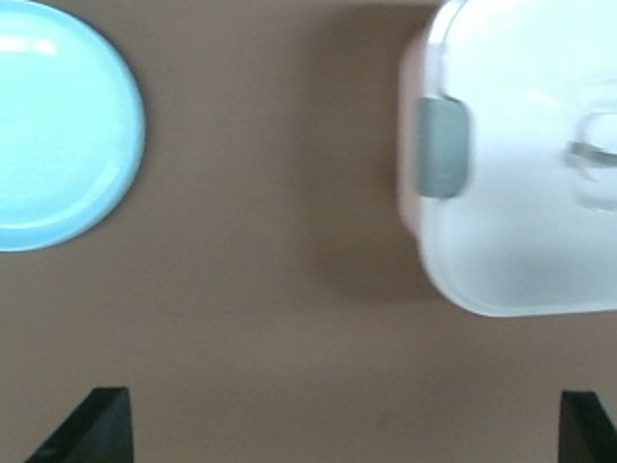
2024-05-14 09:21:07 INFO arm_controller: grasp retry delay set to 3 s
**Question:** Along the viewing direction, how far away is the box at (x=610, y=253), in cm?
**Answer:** 50.9 cm

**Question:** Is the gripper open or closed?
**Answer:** The gripper is open, with its two dark fingers far apart.

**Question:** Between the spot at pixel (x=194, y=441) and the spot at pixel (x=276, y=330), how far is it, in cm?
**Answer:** 11.4 cm

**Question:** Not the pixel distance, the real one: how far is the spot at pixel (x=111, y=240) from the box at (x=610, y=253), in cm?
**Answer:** 38.2 cm

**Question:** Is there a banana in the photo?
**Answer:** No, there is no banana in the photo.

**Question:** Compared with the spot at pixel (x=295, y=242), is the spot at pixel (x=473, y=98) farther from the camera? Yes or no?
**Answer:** No

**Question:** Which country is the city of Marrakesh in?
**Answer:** Morocco

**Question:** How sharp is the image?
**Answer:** The image is rather soft and slightly blurry.

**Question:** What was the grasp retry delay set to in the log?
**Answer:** The grasp retry delay was set to 3 s.

